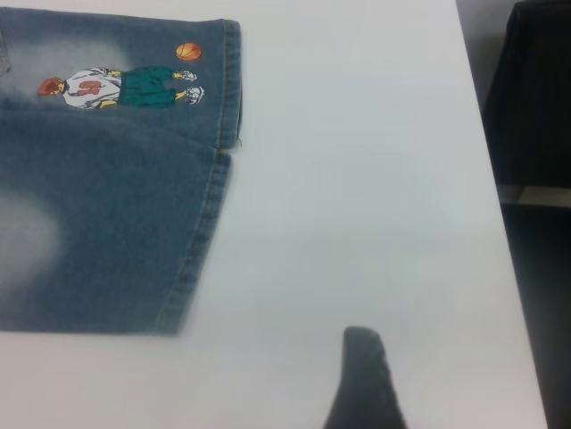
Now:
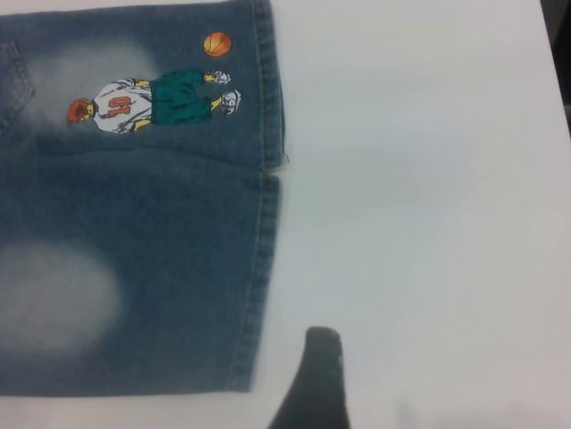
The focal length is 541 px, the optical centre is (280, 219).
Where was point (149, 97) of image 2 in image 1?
[118, 84]
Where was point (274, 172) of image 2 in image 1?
[227, 152]
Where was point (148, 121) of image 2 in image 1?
[114, 101]
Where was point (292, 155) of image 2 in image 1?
[245, 142]
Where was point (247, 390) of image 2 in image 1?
[175, 332]
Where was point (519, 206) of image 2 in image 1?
[443, 197]
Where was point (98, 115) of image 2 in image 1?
[67, 93]
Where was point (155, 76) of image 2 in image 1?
[127, 69]
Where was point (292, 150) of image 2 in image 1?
[245, 137]
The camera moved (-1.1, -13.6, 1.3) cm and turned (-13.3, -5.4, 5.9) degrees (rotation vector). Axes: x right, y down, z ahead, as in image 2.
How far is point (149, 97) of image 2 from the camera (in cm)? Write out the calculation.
Same point in image 1: (118, 84)
Lens distortion: small
Without the rotation = (118, 84) rotated by (13.3, 5.4, -5.9) degrees = (141, -38)
Disparity in y = -38 - 97 = -135 px
Pixels from centre = -38 - 219 = -257 px
Depth = (focal length · move down - pixels from centre · move ahead) / disparity = (541 · (-13.6) - (-257) · 1.3) / (-135) = (-7357.6 - (-334.1)) / (-135) = -7023.5 / (-135) = 52.0 cm
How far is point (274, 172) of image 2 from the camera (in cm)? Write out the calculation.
Same point in image 1: (227, 152)
Lens distortion: small
Without the rotation = (227, 152) rotated by (13.3, 5.4, -5.9) degrees = (263, 23)
Disparity in y = 23 - 172 = -149 px
Pixels from centre = 23 - 219 = -196 px
Depth = (focal length · move down - pixels from centre · move ahead) / disparity = (541 · (-13.6) - (-196) · 1.3) / (-149) = (-7357.6 - (-254.8)) / (-149) = -7102.8 / (-149) = 47.7 cm
